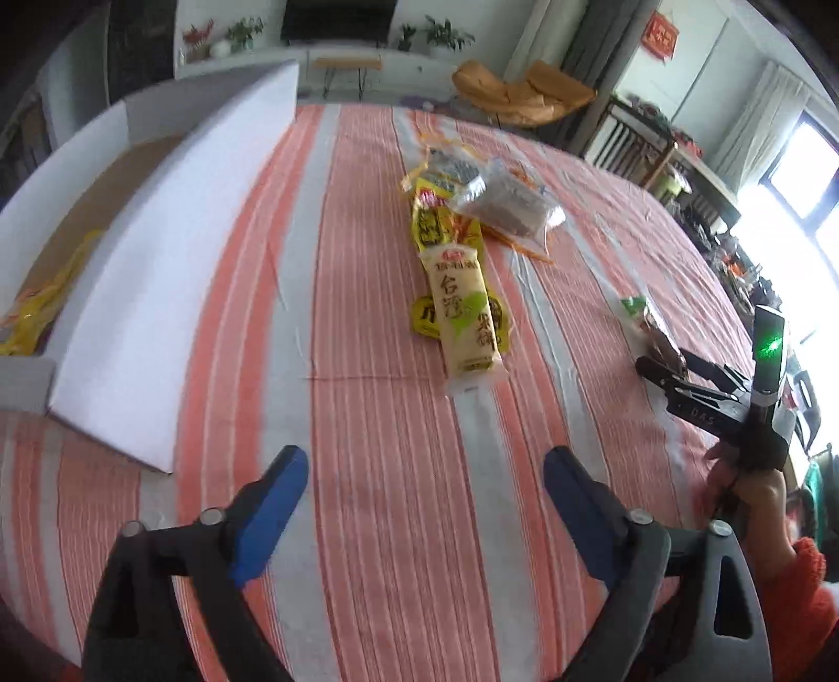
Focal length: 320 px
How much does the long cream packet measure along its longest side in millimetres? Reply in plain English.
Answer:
Estimated 101 mm.
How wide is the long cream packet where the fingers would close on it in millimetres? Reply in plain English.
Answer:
It measures about 37 mm.
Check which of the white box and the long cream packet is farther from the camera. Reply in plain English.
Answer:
The long cream packet is the farther one.
